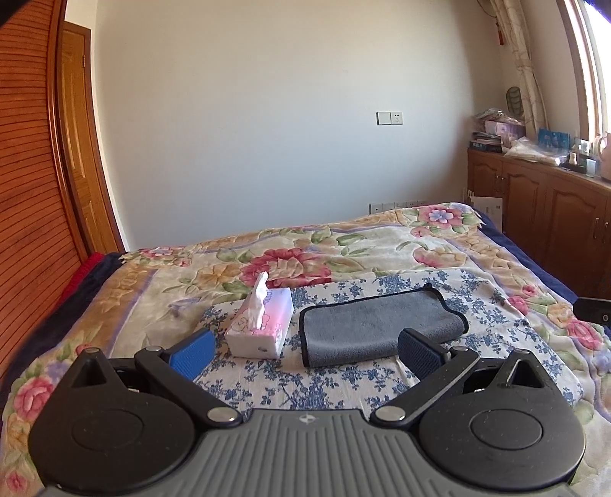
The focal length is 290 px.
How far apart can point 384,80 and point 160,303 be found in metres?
1.554

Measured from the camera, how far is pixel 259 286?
1.559 ft

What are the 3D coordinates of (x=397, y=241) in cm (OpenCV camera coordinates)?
(26.2, -6.9, 81.8)

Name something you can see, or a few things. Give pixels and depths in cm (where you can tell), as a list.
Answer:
- blue-flowered white cloth (306, 382): 38.0 cm
- wooden wardrobe (31, 191)
- floral blanket (344, 244): 85.3 cm
- grey towel (378, 325): 46.8 cm

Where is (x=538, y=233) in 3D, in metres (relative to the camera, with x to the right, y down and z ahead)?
(1.100, -0.152, 1.031)

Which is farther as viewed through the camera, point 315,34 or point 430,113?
point 430,113

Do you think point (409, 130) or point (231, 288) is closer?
point (231, 288)

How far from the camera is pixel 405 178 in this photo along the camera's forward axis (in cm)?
158.9

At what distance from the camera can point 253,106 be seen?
1358 mm

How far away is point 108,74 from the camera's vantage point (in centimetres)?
112.2

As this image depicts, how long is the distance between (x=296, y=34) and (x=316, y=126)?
0.573m

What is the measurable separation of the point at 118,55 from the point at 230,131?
970 mm

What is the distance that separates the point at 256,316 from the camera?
428 mm

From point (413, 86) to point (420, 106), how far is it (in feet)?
0.432

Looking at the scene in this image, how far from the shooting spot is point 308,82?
4.336 feet

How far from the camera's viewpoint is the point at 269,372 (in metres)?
0.407

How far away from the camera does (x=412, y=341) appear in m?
0.121

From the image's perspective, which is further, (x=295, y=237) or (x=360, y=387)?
(x=295, y=237)
